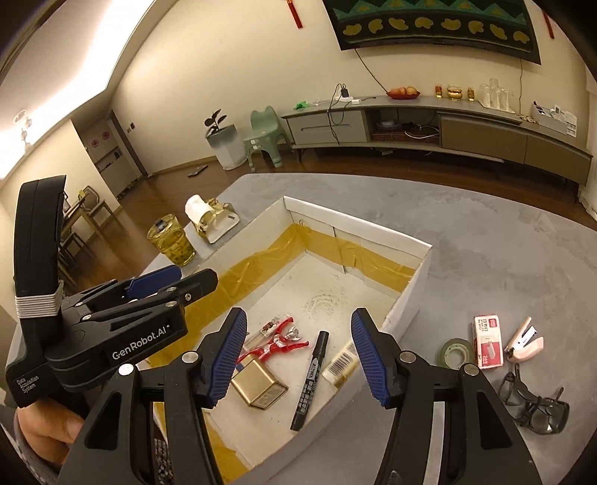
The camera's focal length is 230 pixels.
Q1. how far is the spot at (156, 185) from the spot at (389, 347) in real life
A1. 426.1 centimeters

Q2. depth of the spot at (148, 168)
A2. 408.9 centimeters

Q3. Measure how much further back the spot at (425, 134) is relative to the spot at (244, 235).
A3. 85.5 centimeters

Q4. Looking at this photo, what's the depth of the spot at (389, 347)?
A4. 8.3 centimeters

